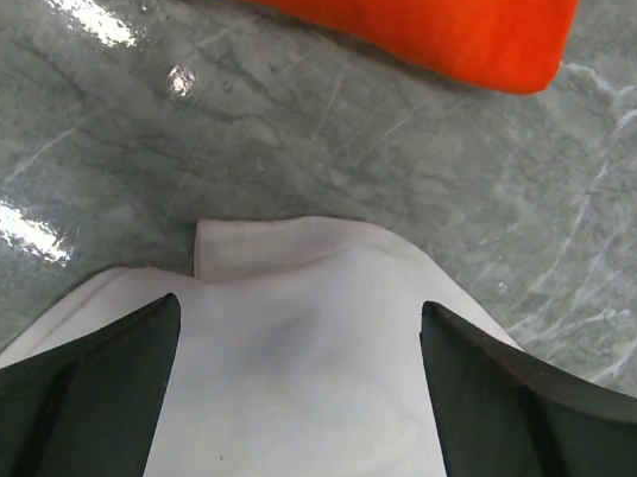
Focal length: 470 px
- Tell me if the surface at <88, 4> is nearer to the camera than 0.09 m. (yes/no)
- no
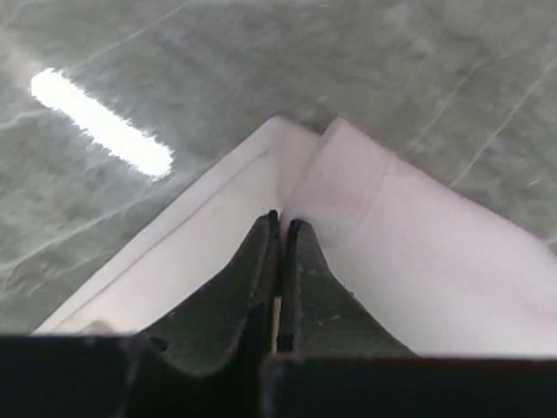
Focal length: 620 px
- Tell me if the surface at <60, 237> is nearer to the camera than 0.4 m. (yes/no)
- yes
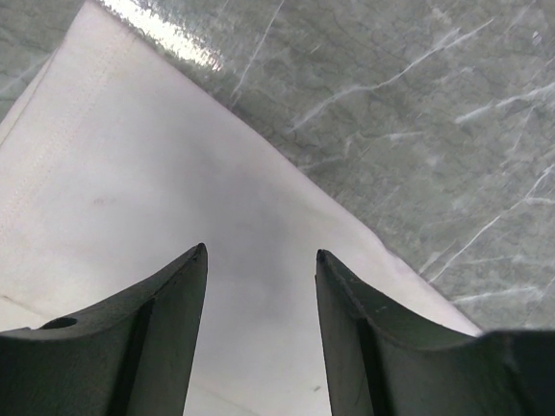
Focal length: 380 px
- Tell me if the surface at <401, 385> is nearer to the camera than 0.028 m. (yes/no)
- no
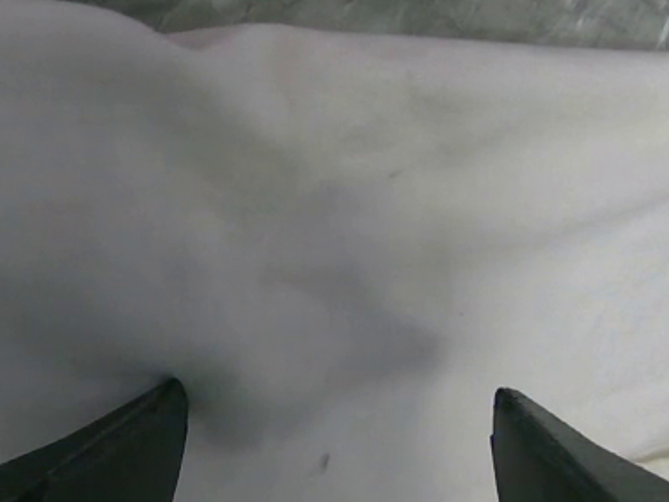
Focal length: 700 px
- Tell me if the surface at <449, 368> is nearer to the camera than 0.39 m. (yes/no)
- yes
